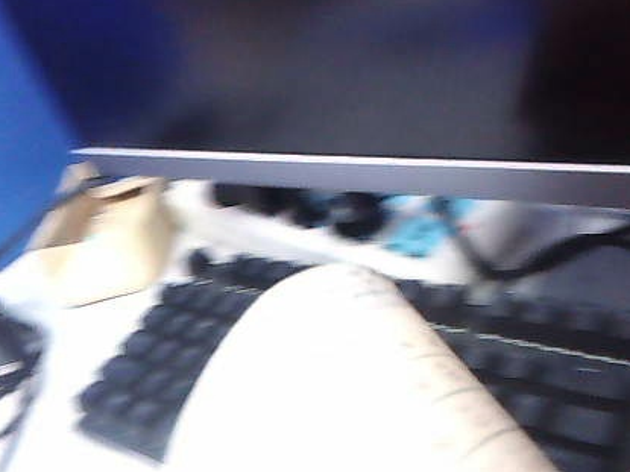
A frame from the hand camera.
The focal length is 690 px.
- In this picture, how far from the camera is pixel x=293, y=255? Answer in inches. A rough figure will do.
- 17 in
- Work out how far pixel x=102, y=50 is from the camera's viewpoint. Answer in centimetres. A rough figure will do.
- 31 cm
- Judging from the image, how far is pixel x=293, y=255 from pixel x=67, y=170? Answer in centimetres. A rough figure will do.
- 28 cm
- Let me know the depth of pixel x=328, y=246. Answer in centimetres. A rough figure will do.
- 43 cm
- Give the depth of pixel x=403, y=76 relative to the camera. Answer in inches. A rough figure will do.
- 9 in
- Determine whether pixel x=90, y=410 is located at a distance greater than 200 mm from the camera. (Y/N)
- Y
